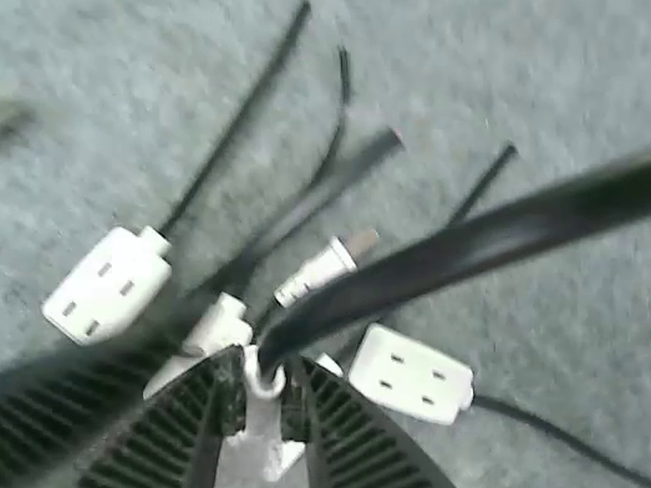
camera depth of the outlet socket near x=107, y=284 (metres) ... 0.23
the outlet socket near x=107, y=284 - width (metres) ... 0.03
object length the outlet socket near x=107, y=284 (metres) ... 0.06
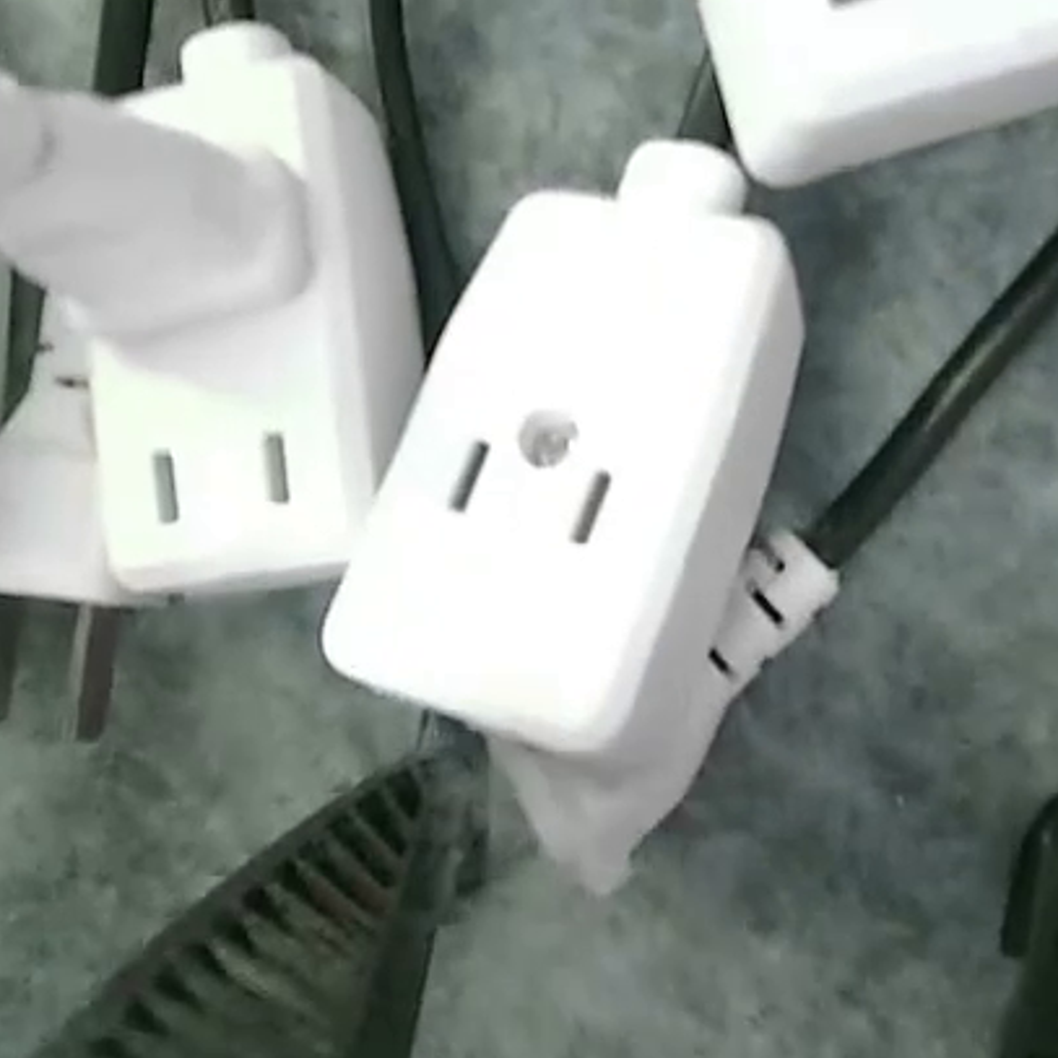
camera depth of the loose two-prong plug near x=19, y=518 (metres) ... 0.13
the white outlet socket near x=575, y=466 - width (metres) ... 0.03
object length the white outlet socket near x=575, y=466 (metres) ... 0.06
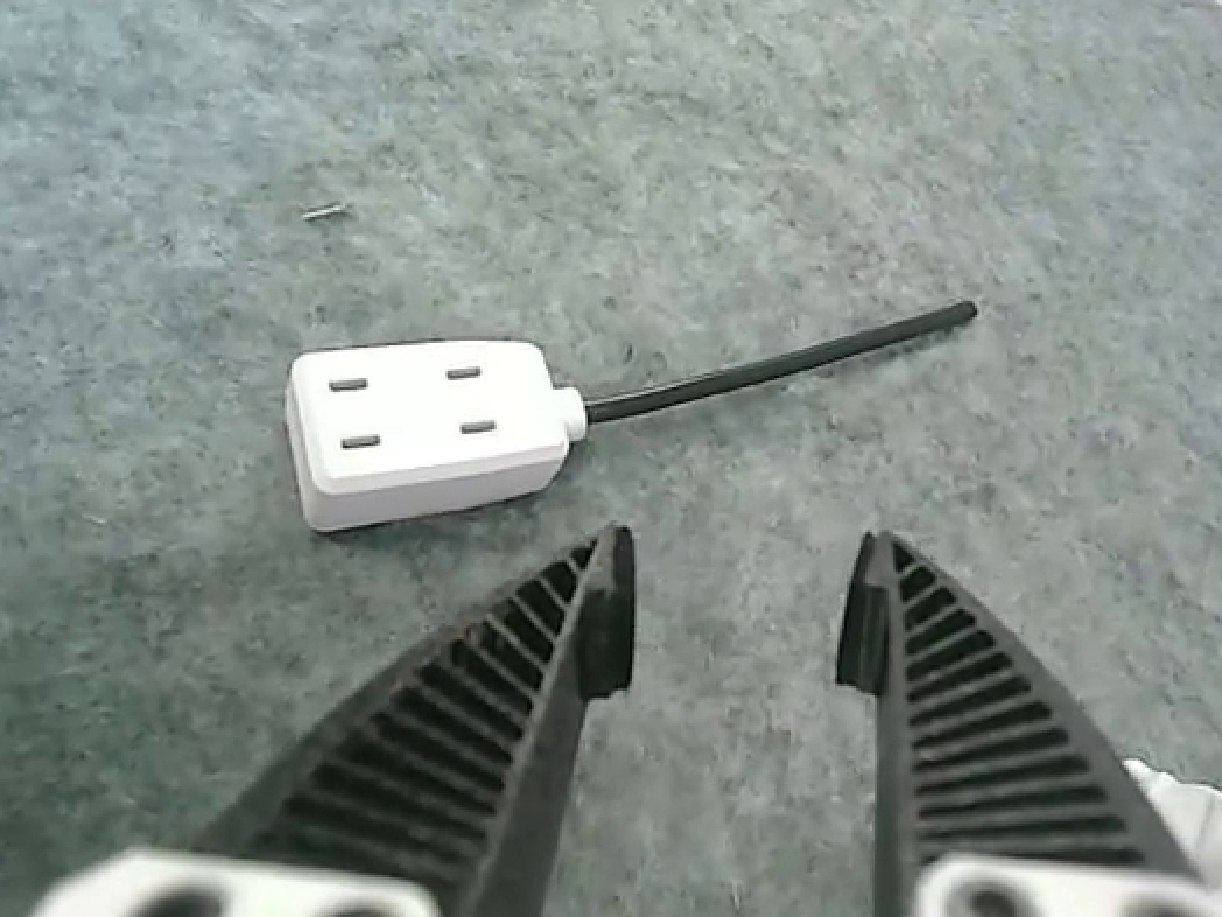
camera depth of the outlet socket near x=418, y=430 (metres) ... 0.20
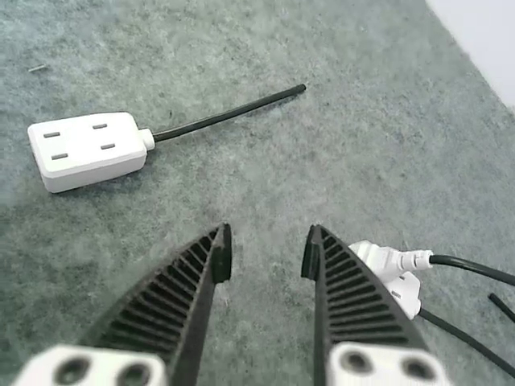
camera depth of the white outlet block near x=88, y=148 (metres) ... 0.18
